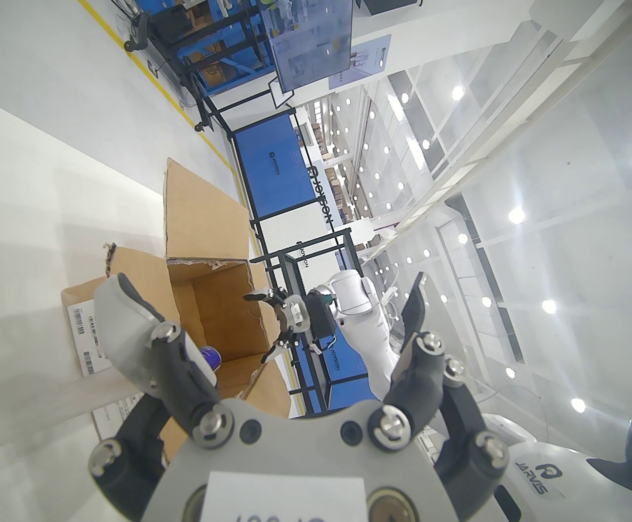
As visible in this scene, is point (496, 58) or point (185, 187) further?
point (496, 58)

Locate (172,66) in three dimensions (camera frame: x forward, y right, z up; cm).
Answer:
(212.2, -123.3, 188.9)

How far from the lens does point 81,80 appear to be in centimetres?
115.8

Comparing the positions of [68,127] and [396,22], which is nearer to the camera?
[68,127]

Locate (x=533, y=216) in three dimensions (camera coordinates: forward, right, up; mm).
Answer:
(3651, 3787, 793)

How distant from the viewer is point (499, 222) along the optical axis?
4.13 m

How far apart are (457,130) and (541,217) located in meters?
2.05

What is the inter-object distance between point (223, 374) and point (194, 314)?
0.16 meters

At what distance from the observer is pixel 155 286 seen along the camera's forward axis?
23.2 centimetres

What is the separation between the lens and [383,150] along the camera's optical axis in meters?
5.46

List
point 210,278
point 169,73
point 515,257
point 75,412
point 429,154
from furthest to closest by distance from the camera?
1. point 429,154
2. point 515,257
3. point 169,73
4. point 210,278
5. point 75,412

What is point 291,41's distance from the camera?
2140mm

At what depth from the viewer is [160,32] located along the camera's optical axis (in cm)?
178.6

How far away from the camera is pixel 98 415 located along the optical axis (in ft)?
0.93

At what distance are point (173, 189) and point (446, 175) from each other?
4.99 m

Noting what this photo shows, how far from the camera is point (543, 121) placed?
10.733 ft

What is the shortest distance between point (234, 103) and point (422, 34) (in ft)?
8.60

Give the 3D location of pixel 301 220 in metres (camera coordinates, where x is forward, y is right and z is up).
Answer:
(3.401, -0.004, 0.637)

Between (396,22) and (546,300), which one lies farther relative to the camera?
(546,300)

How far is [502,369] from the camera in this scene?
4543mm

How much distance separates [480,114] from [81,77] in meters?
5.12

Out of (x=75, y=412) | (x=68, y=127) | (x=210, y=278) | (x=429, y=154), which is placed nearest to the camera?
(x=75, y=412)

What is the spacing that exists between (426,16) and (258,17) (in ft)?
7.10
